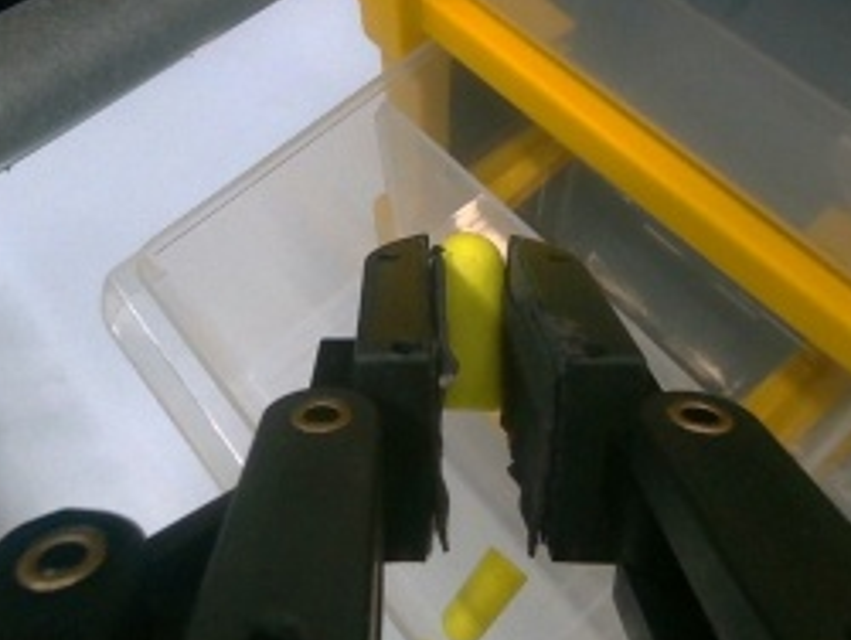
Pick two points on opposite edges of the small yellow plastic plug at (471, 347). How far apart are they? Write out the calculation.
True size ≈ 2.6 cm
Endpoints: (471, 233), (471, 410)
Size in pixels = 410 − 233 = 177 px
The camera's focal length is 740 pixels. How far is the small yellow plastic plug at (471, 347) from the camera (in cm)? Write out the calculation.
Depth = focal length × true size / size in pixels = 740 × 2.6 / 177 = 10.9 cm
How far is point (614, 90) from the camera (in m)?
0.142
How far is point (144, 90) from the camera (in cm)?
43.9
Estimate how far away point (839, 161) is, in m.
0.113
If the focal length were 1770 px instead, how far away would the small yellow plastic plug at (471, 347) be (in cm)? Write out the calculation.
Depth = focal length × true size / size in pixels = 1770 × 2.6 / 177 = 26.0 cm
